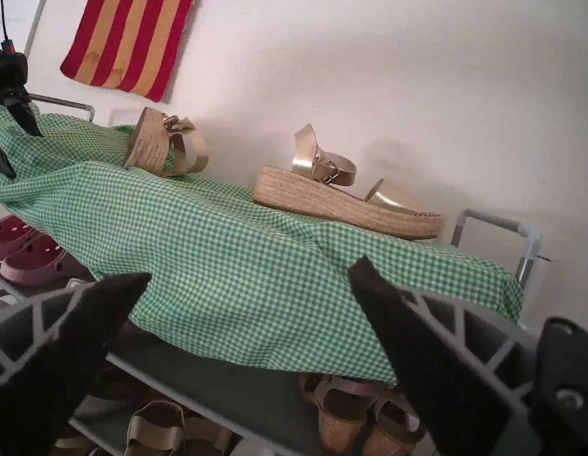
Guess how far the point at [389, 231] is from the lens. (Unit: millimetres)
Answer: Looks like 426 millimetres.
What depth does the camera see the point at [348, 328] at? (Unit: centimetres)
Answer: Depth: 33.2 centimetres.
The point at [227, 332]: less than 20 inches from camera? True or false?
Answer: True
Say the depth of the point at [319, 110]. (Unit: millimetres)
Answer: 662 millimetres or so.
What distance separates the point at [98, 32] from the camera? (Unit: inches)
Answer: The point at [98, 32] sits about 29.4 inches away.
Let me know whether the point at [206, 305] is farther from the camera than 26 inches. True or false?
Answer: False
